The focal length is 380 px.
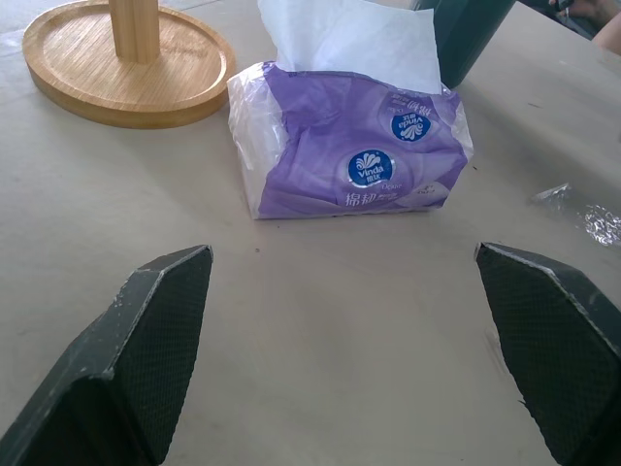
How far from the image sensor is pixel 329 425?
0.144 m

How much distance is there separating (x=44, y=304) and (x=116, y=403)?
0.363 ft

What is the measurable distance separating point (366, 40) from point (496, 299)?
15.5cm

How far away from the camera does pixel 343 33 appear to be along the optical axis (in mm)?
191

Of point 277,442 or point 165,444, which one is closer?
point 165,444

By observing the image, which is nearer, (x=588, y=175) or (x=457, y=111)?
(x=457, y=111)

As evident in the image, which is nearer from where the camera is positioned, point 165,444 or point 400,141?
point 165,444

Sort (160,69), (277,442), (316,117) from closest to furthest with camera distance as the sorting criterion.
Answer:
1. (277,442)
2. (316,117)
3. (160,69)

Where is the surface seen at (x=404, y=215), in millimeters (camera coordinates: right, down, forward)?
(56, -11, 229)

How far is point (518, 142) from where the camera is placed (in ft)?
1.039

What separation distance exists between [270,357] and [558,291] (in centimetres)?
11.1

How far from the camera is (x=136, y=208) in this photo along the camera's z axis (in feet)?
0.596

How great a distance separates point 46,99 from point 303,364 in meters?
0.203

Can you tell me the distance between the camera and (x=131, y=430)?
61 mm

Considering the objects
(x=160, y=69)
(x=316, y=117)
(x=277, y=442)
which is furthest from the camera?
(x=160, y=69)

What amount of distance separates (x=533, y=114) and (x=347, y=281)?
0.943 feet

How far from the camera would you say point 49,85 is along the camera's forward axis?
8.21 inches

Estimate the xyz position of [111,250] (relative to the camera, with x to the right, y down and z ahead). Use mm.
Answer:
(-86, 7, 164)

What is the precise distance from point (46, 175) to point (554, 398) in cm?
21.3

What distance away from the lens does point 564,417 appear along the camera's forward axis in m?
0.066

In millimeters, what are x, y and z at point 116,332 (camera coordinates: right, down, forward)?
(-31, 16, 61)

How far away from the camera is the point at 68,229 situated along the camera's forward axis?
16.5 cm

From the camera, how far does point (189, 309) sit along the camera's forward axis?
83 millimetres
